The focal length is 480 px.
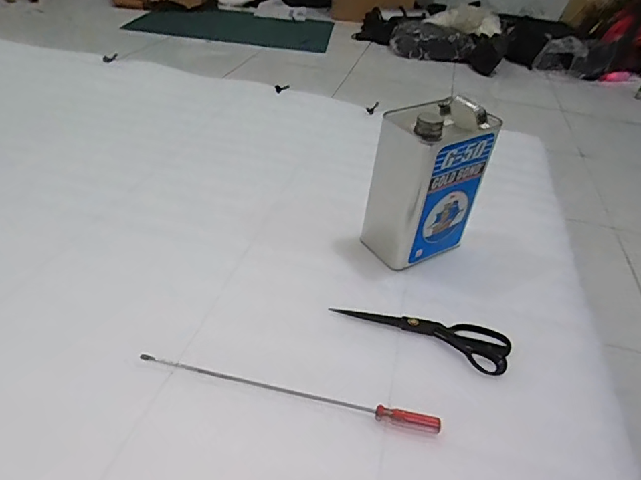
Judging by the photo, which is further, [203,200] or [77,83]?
[77,83]

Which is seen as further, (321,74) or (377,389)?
(321,74)

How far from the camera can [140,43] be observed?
1996 millimetres

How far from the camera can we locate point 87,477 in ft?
1.568

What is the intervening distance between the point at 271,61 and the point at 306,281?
137.2cm

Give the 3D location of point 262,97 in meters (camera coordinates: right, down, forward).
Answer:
(-0.150, -0.369, 1.235)

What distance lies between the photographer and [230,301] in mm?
667

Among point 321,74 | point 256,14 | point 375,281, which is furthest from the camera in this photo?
point 256,14

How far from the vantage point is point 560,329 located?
2.351ft

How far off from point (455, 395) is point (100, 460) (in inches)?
15.74

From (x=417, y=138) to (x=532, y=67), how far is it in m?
1.633

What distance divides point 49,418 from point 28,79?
100.0 cm

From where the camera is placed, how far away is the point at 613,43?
2.163 metres

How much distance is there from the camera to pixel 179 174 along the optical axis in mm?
927

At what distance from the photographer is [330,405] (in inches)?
21.11

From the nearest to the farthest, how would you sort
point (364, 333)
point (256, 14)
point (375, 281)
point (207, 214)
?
1. point (364, 333)
2. point (375, 281)
3. point (207, 214)
4. point (256, 14)

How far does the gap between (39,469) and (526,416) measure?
1.758 ft

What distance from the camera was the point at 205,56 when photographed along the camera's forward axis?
195.7 centimetres

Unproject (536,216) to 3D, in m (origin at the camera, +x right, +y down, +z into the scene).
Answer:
(0.419, -0.046, 0.924)

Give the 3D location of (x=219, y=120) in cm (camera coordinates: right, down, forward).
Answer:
(-23.5, -27.9, 110.4)

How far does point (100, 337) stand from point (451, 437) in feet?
1.420

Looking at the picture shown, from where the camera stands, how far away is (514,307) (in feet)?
2.377

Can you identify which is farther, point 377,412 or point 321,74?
point 321,74
